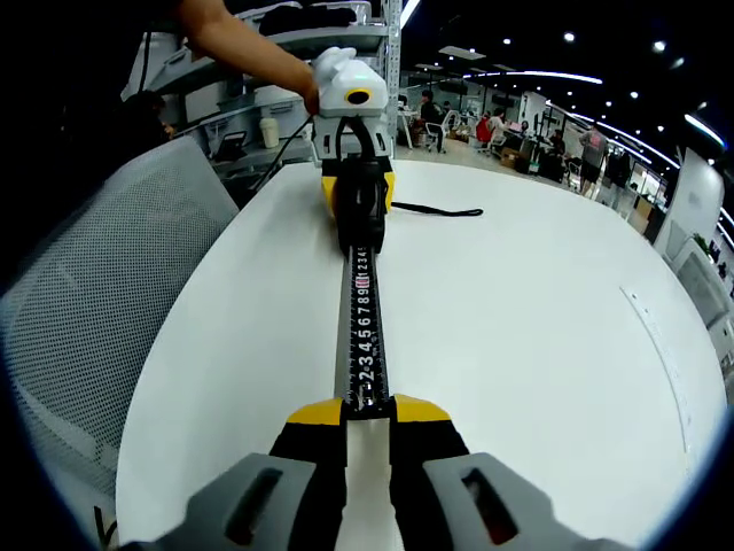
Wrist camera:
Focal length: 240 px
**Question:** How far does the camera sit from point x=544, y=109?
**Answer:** Around 336.6 cm.

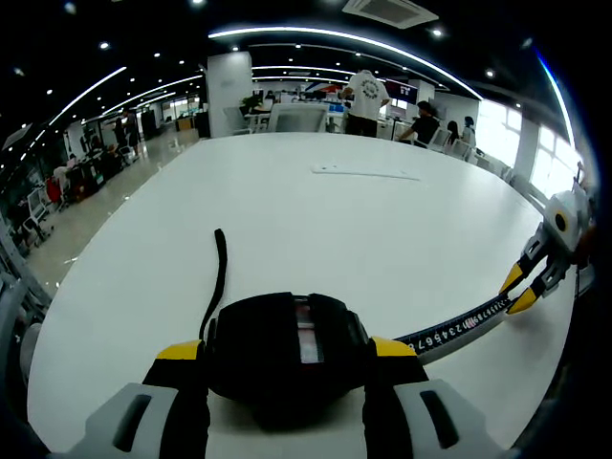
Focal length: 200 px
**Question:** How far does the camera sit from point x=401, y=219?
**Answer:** Around 27.7 cm.

